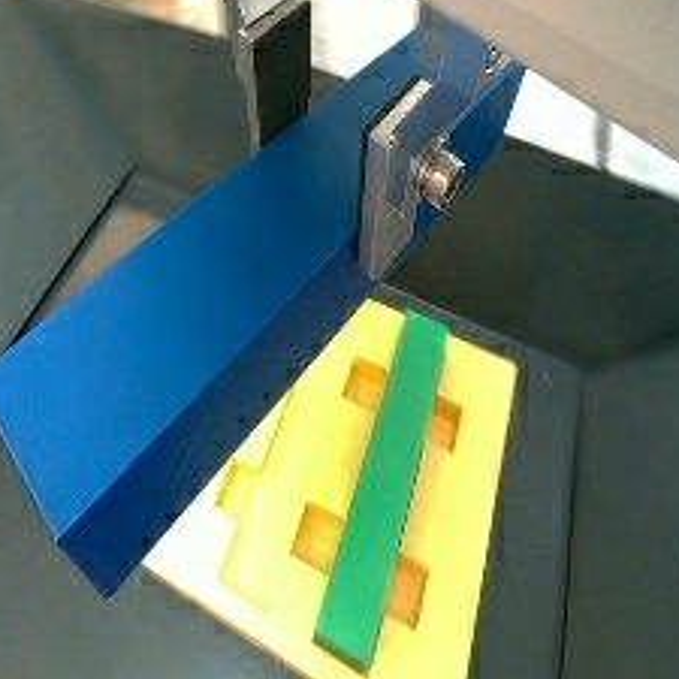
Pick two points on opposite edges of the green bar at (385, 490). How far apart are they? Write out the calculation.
True size ≈ 3.7 cm
Opposite edges: (358, 484), (411, 496)
Apparent size = √((411 - 358)² + (496 - 484)²) = 54 px
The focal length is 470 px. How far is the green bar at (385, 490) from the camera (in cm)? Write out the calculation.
Depth = focal length · true size / apparent size = 470 · 3.7 / 54 = 32.2 cm
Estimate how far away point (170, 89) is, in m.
0.50
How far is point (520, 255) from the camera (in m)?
0.42
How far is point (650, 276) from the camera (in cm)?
38.5
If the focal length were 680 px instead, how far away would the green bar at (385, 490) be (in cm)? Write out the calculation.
Depth = focal length · true size / apparent size = 680 · 3.7 / 54 = 46.6 cm
